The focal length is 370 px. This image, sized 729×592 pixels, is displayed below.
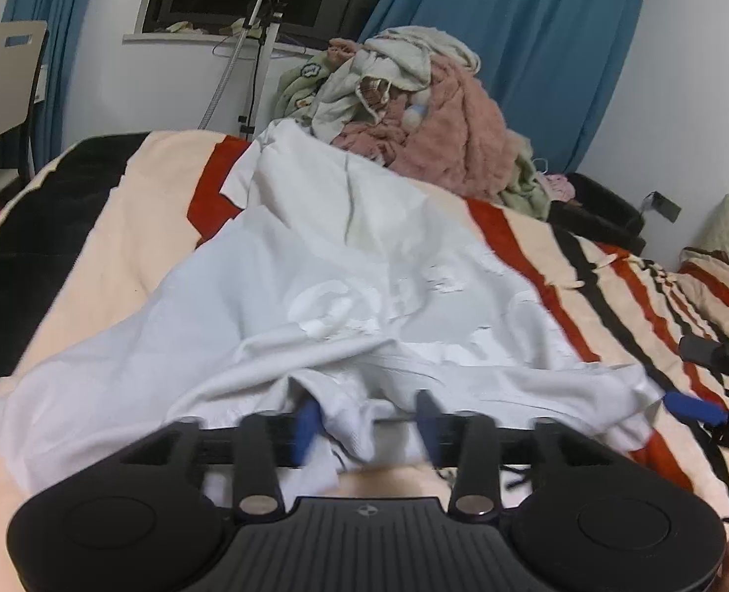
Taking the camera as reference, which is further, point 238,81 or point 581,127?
point 581,127

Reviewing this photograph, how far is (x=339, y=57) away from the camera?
3.441 ft

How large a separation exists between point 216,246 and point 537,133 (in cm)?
193.3

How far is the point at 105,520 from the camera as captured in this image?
45mm

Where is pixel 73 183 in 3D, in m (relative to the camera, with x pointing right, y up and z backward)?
(-0.293, 0.117, -0.274)

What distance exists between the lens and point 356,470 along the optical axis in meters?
0.164

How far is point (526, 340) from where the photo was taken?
0.849 ft

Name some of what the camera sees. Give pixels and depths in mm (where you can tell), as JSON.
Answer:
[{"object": "metal stand", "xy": [261, 74], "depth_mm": 1041}, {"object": "chair", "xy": [8, 79]}, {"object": "white garment", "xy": [344, 281]}]

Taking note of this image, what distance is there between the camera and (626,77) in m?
1.410

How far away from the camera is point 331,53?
106.1cm

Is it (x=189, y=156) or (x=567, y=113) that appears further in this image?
(x=567, y=113)

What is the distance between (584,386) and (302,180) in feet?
1.032

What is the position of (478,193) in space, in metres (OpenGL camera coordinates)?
(0.382, 0.347, -1.168)

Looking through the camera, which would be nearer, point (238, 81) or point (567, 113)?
point (238, 81)

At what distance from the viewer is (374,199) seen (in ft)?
1.208

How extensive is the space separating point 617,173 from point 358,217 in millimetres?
1929

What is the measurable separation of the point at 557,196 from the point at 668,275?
597 mm

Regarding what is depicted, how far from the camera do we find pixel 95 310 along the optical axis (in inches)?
7.80
